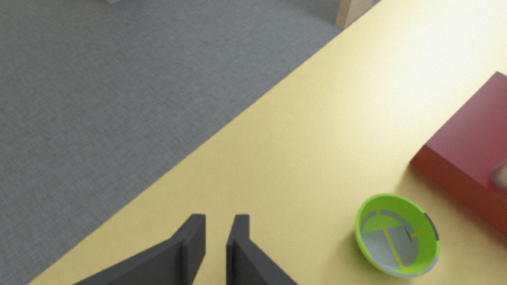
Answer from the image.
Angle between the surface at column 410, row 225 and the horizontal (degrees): 57°
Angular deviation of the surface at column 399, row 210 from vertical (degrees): 26°
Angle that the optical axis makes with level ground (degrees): 56°
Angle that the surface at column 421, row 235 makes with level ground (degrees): 63°
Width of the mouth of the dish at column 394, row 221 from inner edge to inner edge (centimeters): 5 centimeters
